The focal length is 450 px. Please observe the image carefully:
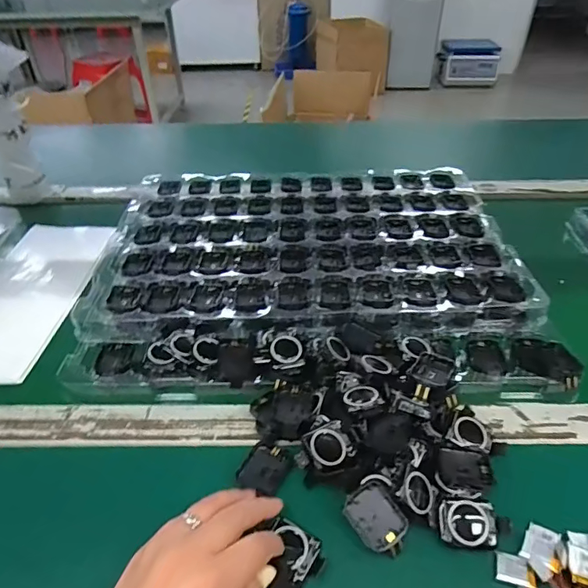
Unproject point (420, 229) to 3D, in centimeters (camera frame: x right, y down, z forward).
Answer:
(16.6, -8.5, 59.5)

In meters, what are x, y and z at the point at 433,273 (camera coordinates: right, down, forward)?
(0.161, -0.023, 0.520)

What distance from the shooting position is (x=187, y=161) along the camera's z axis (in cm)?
218.3

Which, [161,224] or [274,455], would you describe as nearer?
[274,455]

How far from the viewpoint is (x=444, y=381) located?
398 mm

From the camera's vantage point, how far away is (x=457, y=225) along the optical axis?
1.968 ft

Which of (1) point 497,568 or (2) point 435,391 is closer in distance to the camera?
(1) point 497,568

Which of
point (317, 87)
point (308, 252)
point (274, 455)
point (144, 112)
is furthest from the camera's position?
point (144, 112)

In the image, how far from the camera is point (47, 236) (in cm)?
68.6

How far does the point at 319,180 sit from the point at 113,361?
0.407 meters

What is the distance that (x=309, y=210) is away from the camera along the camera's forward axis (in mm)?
634

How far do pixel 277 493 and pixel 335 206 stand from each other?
40.6 centimetres

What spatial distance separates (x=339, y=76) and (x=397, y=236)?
68.62 inches

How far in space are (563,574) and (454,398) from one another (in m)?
0.139

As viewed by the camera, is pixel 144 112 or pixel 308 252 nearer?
pixel 308 252

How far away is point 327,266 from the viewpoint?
0.534m

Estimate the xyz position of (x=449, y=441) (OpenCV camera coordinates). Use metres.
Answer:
(0.129, 0.122, 0.376)

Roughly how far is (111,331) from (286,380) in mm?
201

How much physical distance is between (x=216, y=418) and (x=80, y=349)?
0.547 ft

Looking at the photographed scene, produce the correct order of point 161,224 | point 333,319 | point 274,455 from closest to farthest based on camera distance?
1. point 274,455
2. point 333,319
3. point 161,224

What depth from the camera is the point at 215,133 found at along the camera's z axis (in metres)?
2.014

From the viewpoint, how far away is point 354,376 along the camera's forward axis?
412mm

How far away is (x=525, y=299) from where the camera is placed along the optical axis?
0.484 meters
